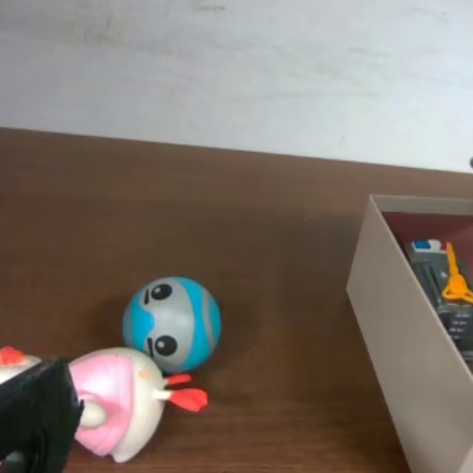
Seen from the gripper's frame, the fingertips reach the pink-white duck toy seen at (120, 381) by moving 9.2 centimeters left, 10.6 centimeters down and 10.2 centimeters forward.
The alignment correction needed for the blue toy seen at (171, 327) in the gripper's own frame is 7.7 centimeters left and 10.5 centimeters down.
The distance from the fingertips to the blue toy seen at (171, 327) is 19.3 centimeters.
